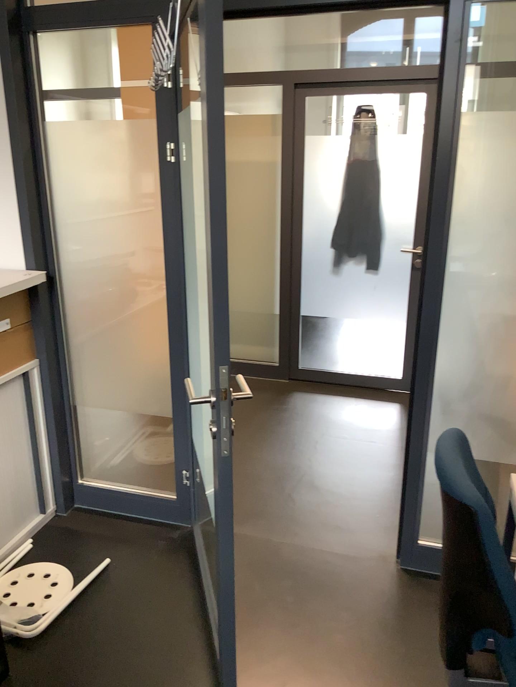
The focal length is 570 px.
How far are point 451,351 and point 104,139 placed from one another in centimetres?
155

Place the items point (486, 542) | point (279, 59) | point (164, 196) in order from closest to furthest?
point (486, 542) < point (164, 196) < point (279, 59)

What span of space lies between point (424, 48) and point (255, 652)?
3.30 m

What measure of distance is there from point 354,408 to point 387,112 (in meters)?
1.94

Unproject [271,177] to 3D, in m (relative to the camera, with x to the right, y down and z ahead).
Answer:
(0.10, -1.13, 4.05)

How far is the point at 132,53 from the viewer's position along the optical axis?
151 inches

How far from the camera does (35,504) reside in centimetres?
255

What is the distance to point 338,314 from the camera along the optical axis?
161 inches

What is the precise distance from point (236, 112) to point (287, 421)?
2.19 meters

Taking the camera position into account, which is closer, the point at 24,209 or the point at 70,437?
the point at 24,209

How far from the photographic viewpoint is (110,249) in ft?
7.82

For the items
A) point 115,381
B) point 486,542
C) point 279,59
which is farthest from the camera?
point 279,59

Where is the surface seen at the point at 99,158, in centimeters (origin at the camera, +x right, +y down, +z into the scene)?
(-63, -71, 228)

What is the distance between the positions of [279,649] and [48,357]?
1.49 m

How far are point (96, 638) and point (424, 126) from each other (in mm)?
2073

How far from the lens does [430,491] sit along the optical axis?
2.65 meters

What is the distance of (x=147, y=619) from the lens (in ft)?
6.76

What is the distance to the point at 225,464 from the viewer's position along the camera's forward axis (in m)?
1.50

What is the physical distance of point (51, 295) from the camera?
245 cm

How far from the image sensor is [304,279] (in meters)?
4.08

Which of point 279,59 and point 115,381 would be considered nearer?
point 115,381

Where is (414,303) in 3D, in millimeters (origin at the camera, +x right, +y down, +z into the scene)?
(561, -117, 2041)

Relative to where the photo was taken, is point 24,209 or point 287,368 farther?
point 287,368
